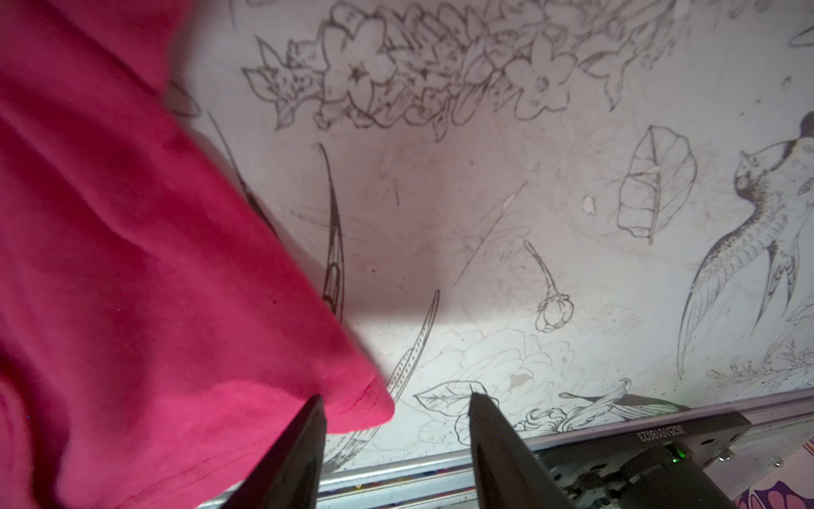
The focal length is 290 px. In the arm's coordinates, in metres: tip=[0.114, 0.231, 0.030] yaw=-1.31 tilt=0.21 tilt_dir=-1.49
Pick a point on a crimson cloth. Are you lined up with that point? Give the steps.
Crimson cloth: at (174, 338)
Spot straight below the gripper: (389, 350)
Error right in the picture ≈ -0.066 m
Error up in the picture ≈ 0.029 m
Picture right, in the arm's axes = (cos(yaw), sin(yaw)) = (cos(-1.31), sin(-1.31)) = (0.258, -0.966)
Picture up, in the arm's axes = (-sin(yaw), cos(yaw)) = (0.966, 0.258)
Move = error right × picture right + error up × picture up = -0.066 × (0.258, -0.966) + 0.029 × (0.966, 0.258) = (0.011, 0.071) m
Target = tip + move = (0.114, 0.231) + (0.011, 0.071) = (0.125, 0.302) m
Length of the move = √(0.011² + 0.071²) = 0.072 m
Lined up (within 0.02 m)? 0.072 ≥ 0.02, so no
